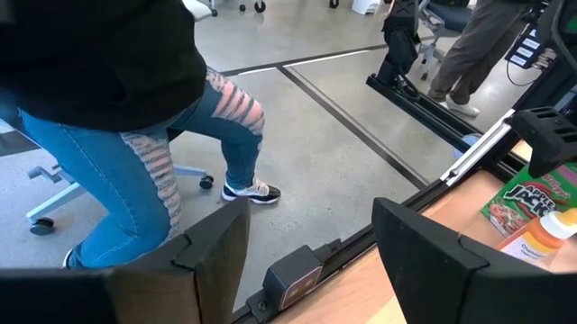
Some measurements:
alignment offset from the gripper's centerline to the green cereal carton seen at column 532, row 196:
right by 30 centimeters; down by 11 centimeters
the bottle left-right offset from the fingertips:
right by 26 centimeters
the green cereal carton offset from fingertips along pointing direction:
23 centimeters
